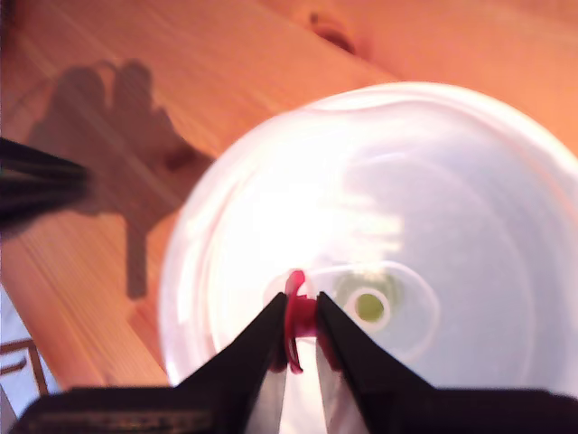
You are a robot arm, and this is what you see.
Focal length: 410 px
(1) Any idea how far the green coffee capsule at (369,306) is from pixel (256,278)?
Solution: Around 6.9 cm
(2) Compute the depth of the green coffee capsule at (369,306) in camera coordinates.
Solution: Around 21.4 cm
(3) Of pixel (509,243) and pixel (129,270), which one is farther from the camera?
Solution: Pixel (129,270)
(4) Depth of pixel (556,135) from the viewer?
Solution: Around 19.2 cm
